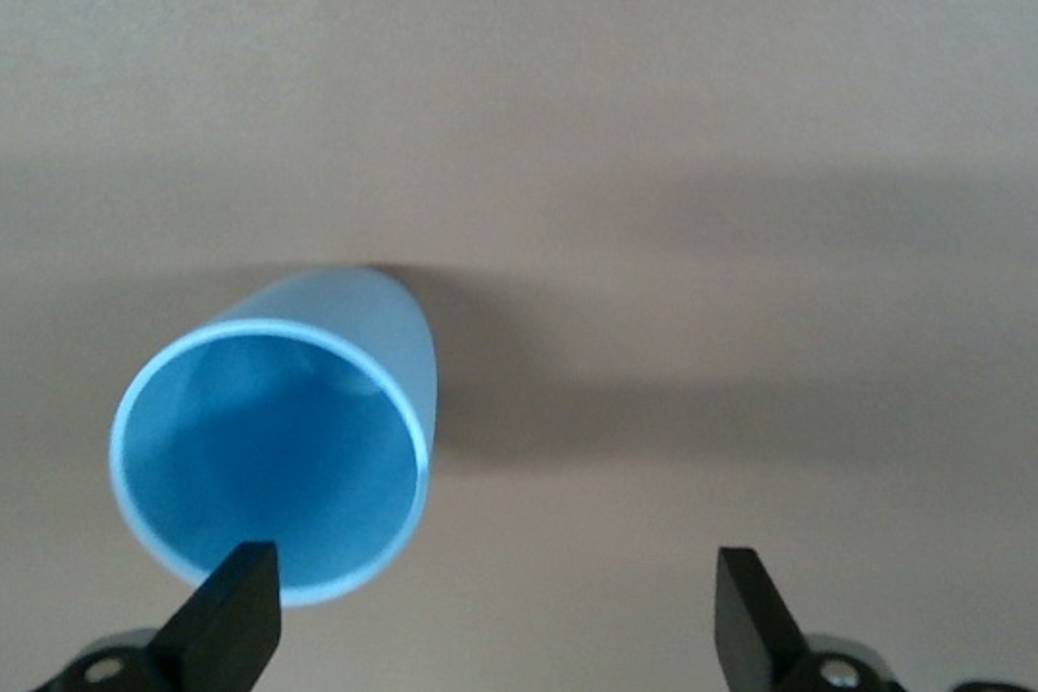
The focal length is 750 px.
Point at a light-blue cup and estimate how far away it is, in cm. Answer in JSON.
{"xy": [276, 425], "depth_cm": 26.2}
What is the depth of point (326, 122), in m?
0.260
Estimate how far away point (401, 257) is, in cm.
27.4
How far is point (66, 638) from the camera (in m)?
0.318
